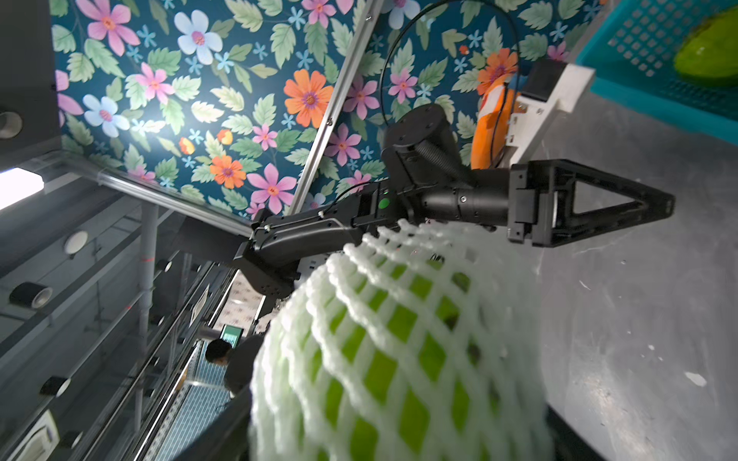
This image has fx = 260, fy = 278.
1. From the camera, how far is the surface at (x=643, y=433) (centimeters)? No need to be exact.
Estimated at 26 cm.
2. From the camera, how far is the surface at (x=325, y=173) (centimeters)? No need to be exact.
Estimated at 72 cm.
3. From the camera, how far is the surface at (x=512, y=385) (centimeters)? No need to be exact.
Estimated at 6 cm.
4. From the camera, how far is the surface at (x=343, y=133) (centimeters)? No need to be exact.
Estimated at 66 cm.
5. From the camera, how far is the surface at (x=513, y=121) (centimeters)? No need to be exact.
Estimated at 26 cm.
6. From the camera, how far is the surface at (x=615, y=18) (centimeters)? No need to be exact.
Estimated at 33 cm.
